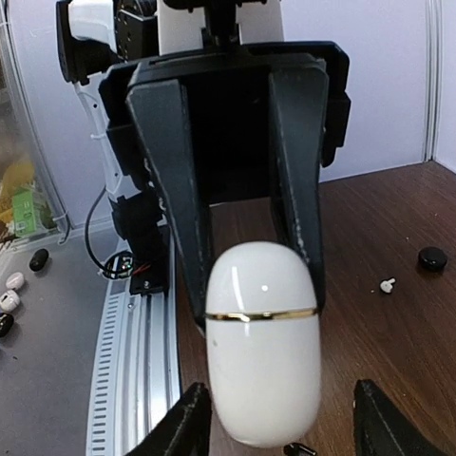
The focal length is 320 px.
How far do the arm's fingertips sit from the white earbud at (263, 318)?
1.9in
